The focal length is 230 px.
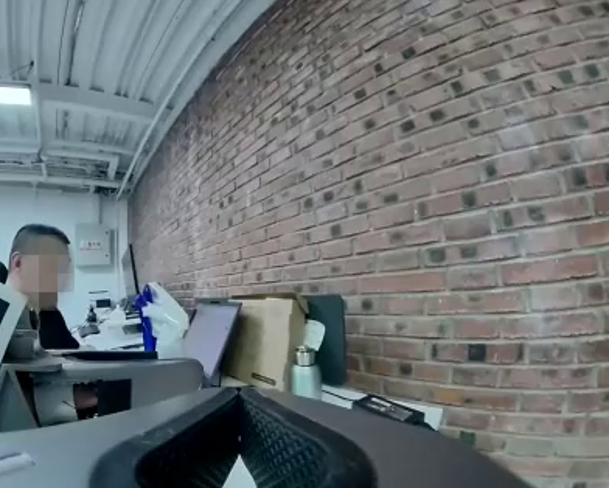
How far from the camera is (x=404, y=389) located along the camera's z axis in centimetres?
56.0

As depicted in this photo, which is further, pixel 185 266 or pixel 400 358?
pixel 185 266

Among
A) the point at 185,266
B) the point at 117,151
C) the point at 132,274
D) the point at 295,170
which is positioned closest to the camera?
the point at 295,170

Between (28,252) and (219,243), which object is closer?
(28,252)

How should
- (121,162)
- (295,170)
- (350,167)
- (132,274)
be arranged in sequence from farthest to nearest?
(121,162) → (132,274) → (295,170) → (350,167)

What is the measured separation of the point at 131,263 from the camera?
1012 mm

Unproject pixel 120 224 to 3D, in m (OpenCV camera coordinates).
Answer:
(-2.488, -0.323, 2.581)

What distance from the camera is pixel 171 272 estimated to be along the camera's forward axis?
5.000 ft

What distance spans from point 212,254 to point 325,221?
69.7 centimetres

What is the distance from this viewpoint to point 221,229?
3.702ft

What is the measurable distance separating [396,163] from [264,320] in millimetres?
551

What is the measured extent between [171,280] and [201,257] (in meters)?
0.510

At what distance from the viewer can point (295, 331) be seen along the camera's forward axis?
562 millimetres

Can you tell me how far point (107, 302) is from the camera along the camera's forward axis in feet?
6.787

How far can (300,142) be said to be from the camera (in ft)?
2.756

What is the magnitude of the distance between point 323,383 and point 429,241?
436mm

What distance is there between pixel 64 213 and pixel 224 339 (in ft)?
10.769

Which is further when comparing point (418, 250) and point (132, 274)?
point (132, 274)

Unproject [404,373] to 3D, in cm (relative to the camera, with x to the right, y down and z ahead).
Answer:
(27.8, 32.9, 56.9)

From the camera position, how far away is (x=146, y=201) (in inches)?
79.76

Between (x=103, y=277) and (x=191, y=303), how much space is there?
2103mm

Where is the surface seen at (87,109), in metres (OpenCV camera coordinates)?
(-1.690, -1.196, 1.282)

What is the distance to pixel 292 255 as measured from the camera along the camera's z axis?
83.3cm
